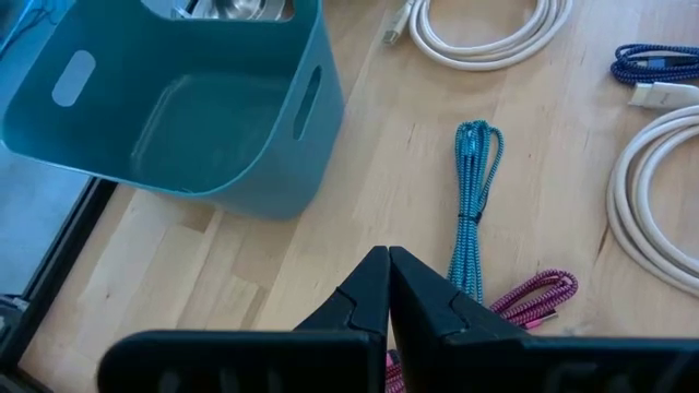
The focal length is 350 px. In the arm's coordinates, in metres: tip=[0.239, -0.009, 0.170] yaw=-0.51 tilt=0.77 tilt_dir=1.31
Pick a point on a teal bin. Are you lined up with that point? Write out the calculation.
Teal bin: at (180, 107)
Spot straight below the gripper: (423, 313)
Offset right in the picture ≈ -0.269 m
Offset up in the picture ≈ 0.240 m
Picture right, in the arm's axes = (cos(yaw), sin(yaw)) = (cos(-0.51), sin(-0.51)) = (0.873, -0.488)
Picture up, in the arm's axes = (-sin(yaw), cos(yaw)) = (0.488, 0.873)
Move = offset right × picture right + offset up × picture up = -0.269 × (0.873, -0.488) + 0.240 × (0.488, 0.873) = (-0.118, 0.341) m
Goal = tip + move = (0.239, -0.009) + (-0.118, 0.341) = (0.121, 0.332) m
Distance to move = √((-0.118)² + 0.341²) = 0.361 m
Lined up (within 0.02 m)? 0.361 ≥ 0.02, so no
